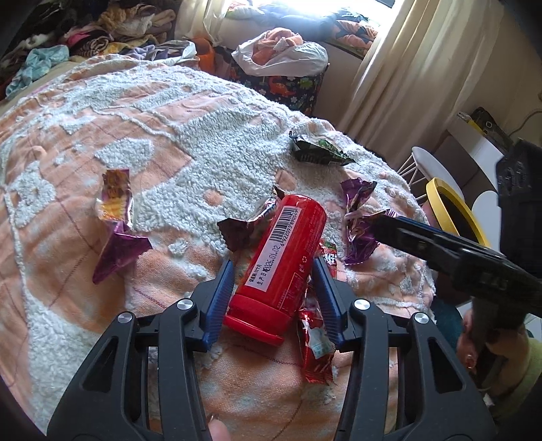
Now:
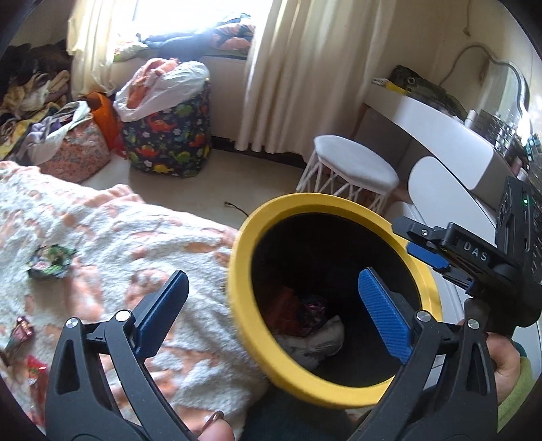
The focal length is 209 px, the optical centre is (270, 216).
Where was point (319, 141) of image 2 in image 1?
[417, 150]
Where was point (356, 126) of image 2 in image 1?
[436, 147]
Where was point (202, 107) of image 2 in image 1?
[318, 86]
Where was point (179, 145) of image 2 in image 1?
hidden
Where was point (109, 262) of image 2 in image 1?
[366, 172]
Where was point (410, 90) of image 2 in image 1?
[486, 132]
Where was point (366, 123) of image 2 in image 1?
[443, 147]
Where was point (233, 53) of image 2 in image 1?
[349, 48]
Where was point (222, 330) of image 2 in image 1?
hidden
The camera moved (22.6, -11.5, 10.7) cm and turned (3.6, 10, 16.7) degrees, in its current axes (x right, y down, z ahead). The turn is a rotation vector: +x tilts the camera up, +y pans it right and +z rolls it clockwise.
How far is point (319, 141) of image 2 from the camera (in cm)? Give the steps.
Same point in image 1: (417, 150)
Lens distortion: too large to triangulate
Depth ≈ 72.0 cm
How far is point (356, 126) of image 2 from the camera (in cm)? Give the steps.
Same point in image 1: (436, 147)
Lens distortion: too large to triangulate
Depth ≈ 111.6 cm
